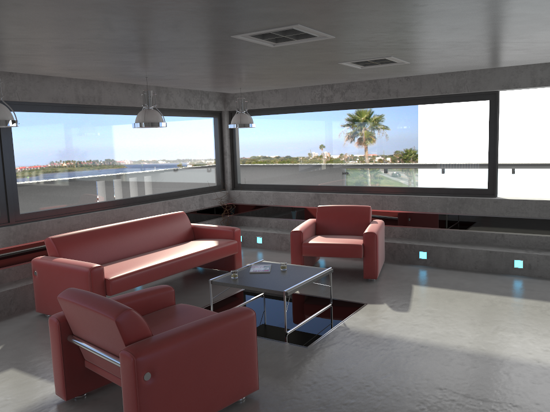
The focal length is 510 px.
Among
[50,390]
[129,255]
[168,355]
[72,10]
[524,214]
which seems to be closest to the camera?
[72,10]

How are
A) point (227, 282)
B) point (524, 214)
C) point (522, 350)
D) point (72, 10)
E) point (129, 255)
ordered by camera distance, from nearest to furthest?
1. point (72, 10)
2. point (522, 350)
3. point (227, 282)
4. point (129, 255)
5. point (524, 214)

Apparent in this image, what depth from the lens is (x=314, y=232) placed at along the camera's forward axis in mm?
7553

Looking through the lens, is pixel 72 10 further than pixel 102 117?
No

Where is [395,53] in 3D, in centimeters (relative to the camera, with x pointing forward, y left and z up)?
(473, -111, 141)

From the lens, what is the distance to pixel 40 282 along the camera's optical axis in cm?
564

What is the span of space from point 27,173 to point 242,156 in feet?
13.5

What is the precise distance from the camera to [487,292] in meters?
6.08

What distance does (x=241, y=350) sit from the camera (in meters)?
3.62

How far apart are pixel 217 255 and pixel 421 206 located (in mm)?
3205

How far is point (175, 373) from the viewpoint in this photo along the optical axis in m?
3.20

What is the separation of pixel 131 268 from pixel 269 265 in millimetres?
1567

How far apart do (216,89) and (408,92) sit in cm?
284

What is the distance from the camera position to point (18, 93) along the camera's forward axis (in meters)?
6.14

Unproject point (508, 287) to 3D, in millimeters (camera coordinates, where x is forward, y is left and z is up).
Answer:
(6258, -2861, -997)

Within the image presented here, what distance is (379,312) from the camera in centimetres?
553

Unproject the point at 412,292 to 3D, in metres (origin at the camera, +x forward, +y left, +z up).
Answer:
(6.18, -1.66, -1.05)

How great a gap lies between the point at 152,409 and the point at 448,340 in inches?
111

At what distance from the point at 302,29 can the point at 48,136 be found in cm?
442

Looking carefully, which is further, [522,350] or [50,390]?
[522,350]

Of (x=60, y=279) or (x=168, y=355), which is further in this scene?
(x=60, y=279)

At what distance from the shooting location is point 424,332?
492 cm

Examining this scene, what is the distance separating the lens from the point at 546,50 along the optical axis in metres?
4.84
